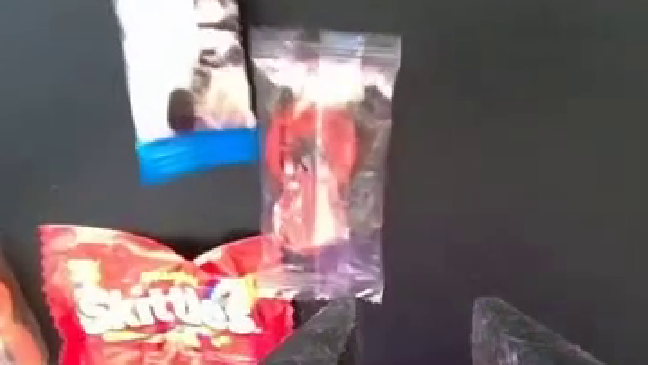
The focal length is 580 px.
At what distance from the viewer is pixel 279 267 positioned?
17.8cm

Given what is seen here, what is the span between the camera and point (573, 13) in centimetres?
14.8

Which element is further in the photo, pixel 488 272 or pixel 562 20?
pixel 488 272

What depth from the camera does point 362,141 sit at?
0.545 ft

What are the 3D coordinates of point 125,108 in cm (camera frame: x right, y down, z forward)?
(-5.6, -2.1, 17.2)

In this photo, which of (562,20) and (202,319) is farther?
(202,319)

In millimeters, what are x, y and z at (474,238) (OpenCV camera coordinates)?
(46, 17, 173)

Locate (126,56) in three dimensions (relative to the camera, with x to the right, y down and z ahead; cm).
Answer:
(-5.0, -3.2, 15.6)

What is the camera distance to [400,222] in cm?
17.4

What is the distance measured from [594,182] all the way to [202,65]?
0.114 m

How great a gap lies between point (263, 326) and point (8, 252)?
0.085m

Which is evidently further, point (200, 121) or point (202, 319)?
point (202, 319)

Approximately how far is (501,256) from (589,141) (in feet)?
0.139

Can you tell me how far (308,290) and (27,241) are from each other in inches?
3.56

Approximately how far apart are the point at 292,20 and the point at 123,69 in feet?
0.162

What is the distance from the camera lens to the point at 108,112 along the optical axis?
17.3cm

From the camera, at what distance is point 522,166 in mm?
163

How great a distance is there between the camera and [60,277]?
18.9cm

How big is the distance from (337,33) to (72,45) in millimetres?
73

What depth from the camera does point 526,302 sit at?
17.8 centimetres

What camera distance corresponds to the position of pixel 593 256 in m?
0.170
